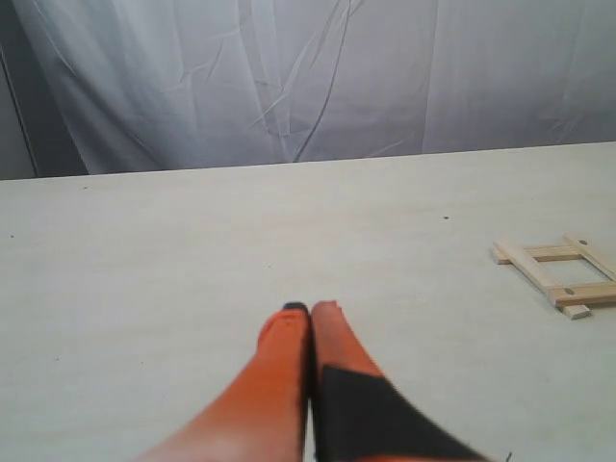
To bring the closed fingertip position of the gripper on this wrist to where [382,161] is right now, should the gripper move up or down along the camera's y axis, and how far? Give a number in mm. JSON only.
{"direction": "up", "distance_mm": 106}

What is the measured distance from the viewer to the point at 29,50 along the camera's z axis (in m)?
0.805

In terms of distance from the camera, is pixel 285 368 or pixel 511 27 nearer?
pixel 285 368

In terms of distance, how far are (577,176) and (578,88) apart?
265 millimetres

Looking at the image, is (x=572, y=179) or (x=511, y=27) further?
(x=511, y=27)

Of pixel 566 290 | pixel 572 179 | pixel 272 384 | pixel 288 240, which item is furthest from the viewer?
pixel 572 179

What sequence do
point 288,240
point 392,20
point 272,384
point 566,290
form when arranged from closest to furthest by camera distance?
point 272,384 < point 566,290 < point 288,240 < point 392,20

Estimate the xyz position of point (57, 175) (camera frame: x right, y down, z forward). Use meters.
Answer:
(-0.492, -0.067, 0.944)

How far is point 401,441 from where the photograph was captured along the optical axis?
6.3 cm

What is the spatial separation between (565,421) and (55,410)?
1.137ft

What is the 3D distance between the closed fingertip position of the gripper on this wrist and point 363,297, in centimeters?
32.2

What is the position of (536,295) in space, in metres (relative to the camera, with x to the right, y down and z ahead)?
(0.211, 0.079, 0.438)

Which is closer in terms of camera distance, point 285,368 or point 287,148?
point 285,368

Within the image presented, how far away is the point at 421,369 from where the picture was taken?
360mm

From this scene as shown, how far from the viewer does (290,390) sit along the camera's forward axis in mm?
78

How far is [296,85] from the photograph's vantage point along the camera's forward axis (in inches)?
31.18

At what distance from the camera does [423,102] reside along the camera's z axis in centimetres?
83.1

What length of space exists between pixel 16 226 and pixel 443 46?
2.194 ft

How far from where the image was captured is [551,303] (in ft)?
1.404

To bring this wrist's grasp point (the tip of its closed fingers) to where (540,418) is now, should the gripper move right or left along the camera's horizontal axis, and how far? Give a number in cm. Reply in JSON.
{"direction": "right", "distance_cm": 15.7}

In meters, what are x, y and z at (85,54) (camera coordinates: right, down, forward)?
(-0.363, -0.255, 0.785)

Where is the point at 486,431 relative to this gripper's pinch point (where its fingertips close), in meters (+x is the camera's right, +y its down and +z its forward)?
(0.117, 0.114, 0.195)

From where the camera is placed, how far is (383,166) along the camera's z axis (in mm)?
702

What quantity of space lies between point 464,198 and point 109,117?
631 mm

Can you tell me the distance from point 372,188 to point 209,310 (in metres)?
0.303

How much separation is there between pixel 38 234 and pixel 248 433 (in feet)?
1.781

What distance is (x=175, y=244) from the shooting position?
0.509 m
